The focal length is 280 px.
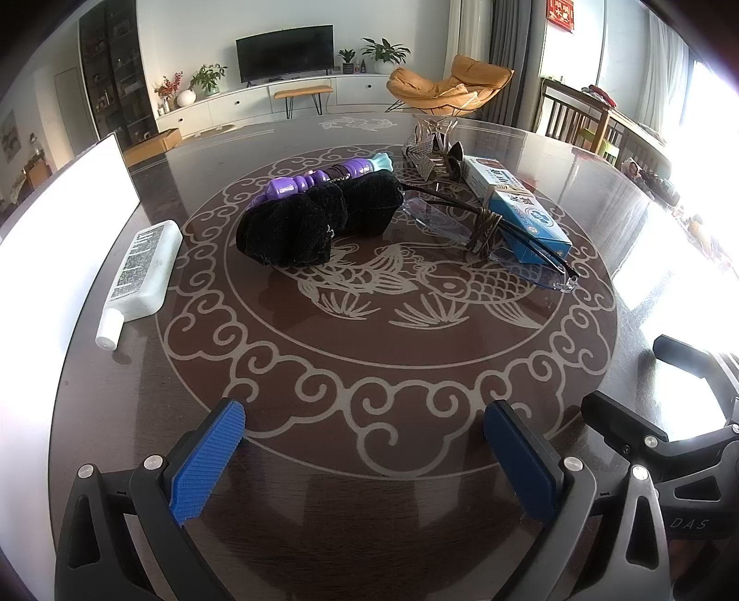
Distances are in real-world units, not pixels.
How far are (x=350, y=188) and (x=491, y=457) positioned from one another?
16.1 centimetres

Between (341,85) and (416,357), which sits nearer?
(416,357)

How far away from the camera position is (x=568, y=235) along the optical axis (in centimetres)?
20.4

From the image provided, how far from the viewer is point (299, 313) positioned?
0.487 ft

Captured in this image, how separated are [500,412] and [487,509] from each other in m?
0.04

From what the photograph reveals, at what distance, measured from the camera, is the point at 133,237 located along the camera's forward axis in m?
0.20

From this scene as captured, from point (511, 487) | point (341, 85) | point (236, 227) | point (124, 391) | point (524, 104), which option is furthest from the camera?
point (341, 85)

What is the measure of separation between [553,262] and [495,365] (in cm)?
9.6

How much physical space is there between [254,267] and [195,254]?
0.189 ft

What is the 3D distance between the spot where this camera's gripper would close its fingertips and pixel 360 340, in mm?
27

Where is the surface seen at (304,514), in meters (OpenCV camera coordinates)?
(-0.023, 0.076, 0.091)

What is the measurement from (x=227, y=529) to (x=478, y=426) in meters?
0.12

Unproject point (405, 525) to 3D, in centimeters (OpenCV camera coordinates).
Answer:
(1.7, 7.9, 8.9)

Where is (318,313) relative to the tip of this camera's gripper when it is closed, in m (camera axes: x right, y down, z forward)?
(-0.023, -0.039, 0.018)

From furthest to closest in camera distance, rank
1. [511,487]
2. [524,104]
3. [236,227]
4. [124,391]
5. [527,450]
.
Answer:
[524,104] > [236,227] > [124,391] > [511,487] > [527,450]

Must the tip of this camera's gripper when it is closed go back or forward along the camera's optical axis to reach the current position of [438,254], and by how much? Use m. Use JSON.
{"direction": "forward", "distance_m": 0.047}

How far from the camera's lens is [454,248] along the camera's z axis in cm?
18.2

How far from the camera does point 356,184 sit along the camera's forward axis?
159 millimetres

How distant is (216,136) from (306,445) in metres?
0.53

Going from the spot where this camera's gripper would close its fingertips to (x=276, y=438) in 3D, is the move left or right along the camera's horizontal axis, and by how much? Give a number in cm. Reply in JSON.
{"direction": "left", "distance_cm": 3.6}

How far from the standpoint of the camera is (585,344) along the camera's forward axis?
0.14m

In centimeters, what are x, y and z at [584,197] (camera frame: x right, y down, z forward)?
(29.5, -16.4, 26.7)

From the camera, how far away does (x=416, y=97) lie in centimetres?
144.3

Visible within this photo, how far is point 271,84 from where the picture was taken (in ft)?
6.04

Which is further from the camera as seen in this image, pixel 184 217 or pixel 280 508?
pixel 184 217

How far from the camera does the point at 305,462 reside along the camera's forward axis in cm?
10.4

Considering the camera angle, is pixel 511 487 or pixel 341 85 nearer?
pixel 511 487
